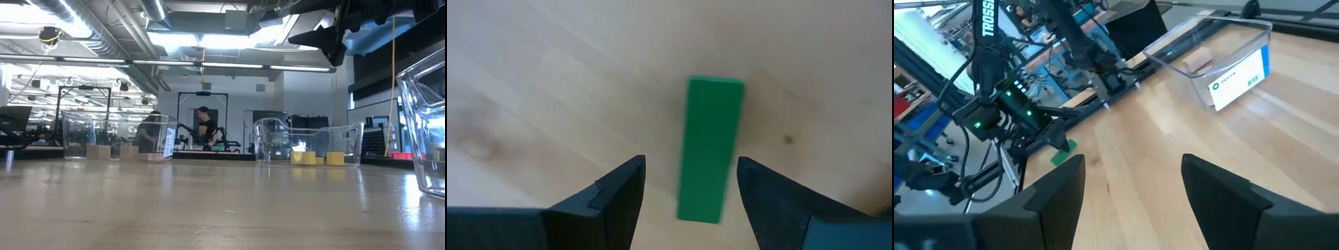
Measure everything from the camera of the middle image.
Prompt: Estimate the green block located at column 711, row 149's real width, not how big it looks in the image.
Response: Looks like 2.9 cm.

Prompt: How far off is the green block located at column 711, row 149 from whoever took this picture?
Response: 12.7 cm or so.

